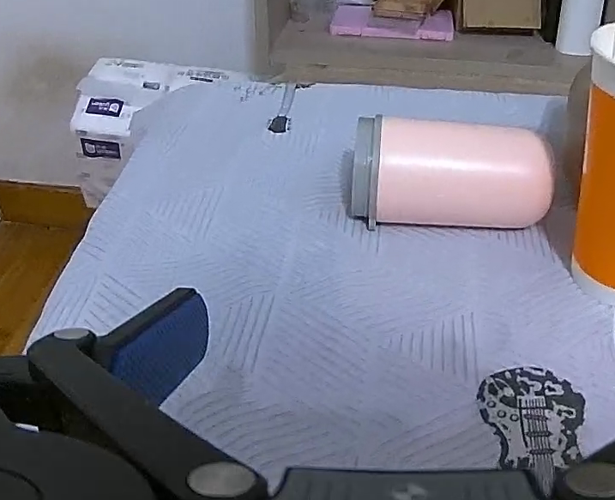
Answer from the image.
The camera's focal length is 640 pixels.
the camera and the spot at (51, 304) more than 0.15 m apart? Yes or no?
yes

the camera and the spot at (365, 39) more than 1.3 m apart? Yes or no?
no

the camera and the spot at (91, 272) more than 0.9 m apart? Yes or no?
no

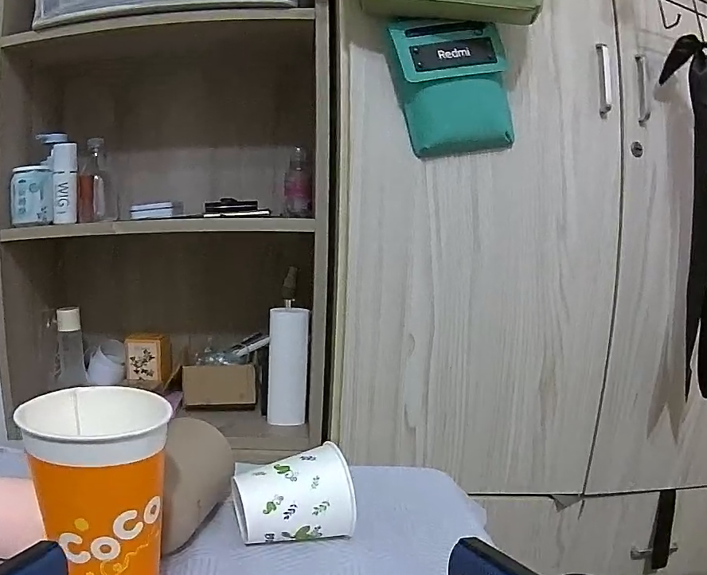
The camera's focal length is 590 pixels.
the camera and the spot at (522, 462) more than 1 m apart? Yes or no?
no

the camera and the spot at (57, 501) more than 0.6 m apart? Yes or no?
no

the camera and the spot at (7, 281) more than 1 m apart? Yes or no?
no

